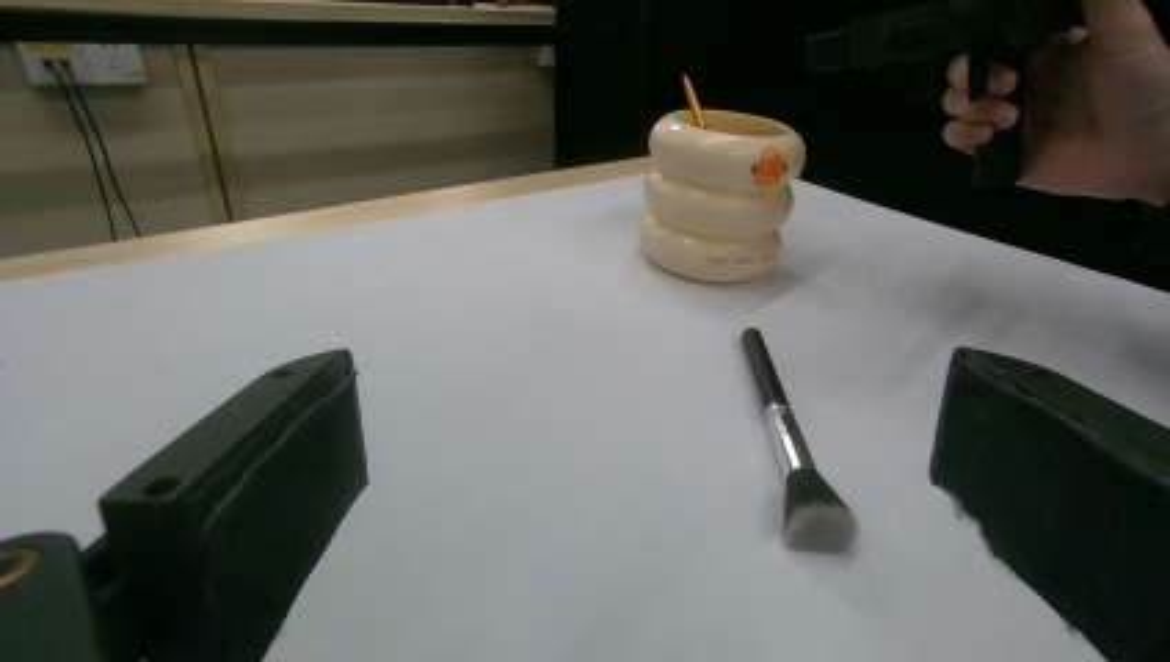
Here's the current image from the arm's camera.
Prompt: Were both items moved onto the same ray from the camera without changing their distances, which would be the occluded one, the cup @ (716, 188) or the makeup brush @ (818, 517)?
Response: the cup

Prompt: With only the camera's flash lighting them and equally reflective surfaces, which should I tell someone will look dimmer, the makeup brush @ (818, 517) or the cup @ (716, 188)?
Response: the cup

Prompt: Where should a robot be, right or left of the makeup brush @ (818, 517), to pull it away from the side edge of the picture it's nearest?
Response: left

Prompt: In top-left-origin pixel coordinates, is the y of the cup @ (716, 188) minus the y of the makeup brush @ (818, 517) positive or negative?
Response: negative

